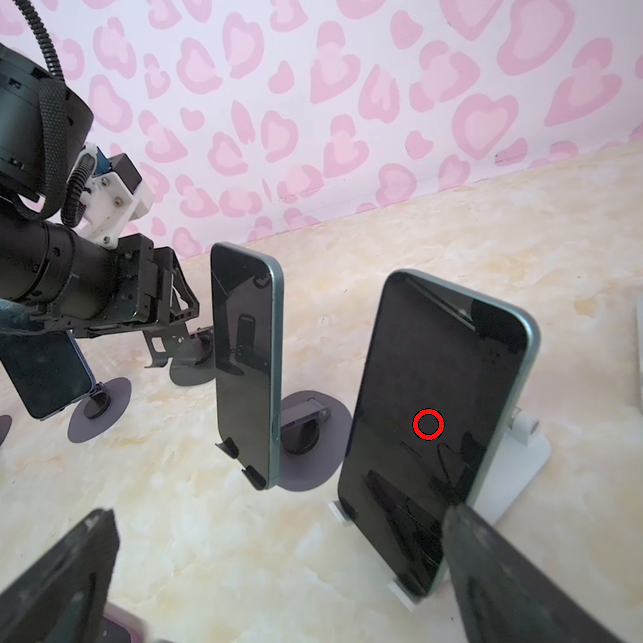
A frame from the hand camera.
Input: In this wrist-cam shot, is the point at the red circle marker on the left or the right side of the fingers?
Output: right
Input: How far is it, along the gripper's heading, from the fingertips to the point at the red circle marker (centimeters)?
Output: 6.7
